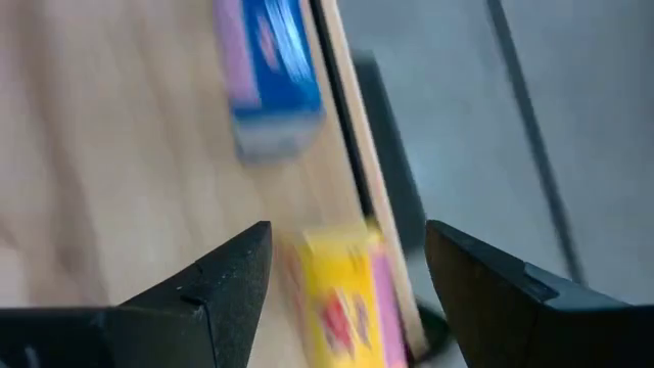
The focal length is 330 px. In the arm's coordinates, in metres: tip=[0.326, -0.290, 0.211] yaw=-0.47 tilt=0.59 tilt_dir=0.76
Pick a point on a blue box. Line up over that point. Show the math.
Blue box: at (268, 75)
Where the gripper would land: (332, 240)
Error right in the picture ≈ -0.030 m
Error up in the picture ≈ 0.071 m
Picture right, in the arm's axes = (cos(yaw), sin(yaw)) = (cos(-0.47), sin(-0.47)) = (0.892, -0.453)
Picture up, in the arm's axes = (-sin(yaw), cos(yaw)) = (0.453, 0.892)
Move = error right × picture right + error up × picture up = -0.030 × (0.892, -0.453) + 0.071 × (0.453, 0.892) = (0.005, 0.077) m
New position = tip + move = (0.326, -0.290) + (0.005, 0.077) = (0.331, -0.213) m
Distance to move = √(0.005² + 0.077²) = 0.077 m
Lined up to begin with (within 0.02 m)? 0.077 ≥ 0.02, so no
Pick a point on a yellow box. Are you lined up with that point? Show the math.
Yellow box: at (344, 296)
Where the gripper would land: (332, 240)
Error right in the picture ≈ 0.005 m
Error up in the picture ≈ -0.023 m
Picture right, in the arm's axes = (cos(yaw), sin(yaw)) = (cos(-0.47), sin(-0.47)) = (0.892, -0.453)
Picture up, in the arm's axes = (-sin(yaw), cos(yaw)) = (0.453, 0.892)
Move = error right × picture right + error up × picture up = 0.005 × (0.892, -0.453) + (-0.023) × (0.453, 0.892) = (-0.006, -0.023) m
New position = tip + move = (0.326, -0.290) + (-0.006, -0.023) = (0.320, -0.313) m
Distance to move = √((-0.006)² + (-0.023)²) = 0.024 m
Lined up (within 0.02 m)? 0.024 ≥ 0.02, so no
